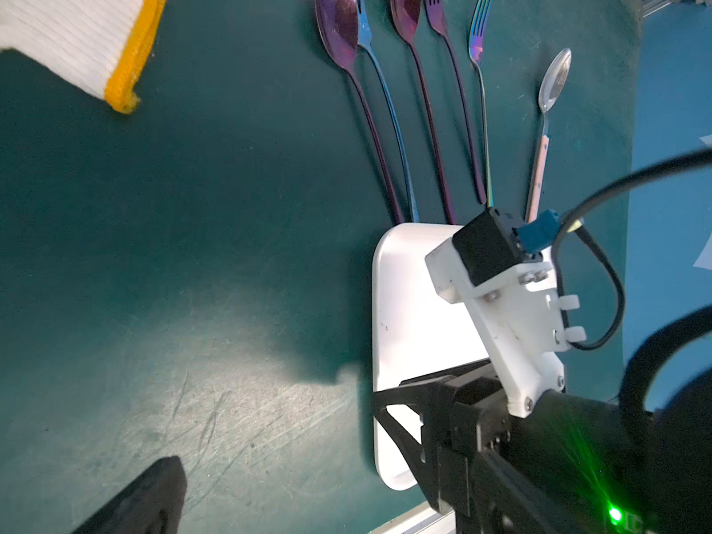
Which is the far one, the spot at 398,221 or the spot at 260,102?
The spot at 398,221 is more distant.
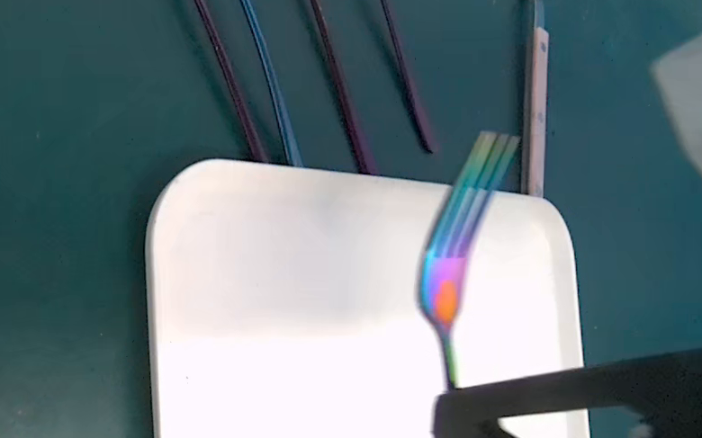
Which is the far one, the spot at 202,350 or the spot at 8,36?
The spot at 202,350 is more distant.
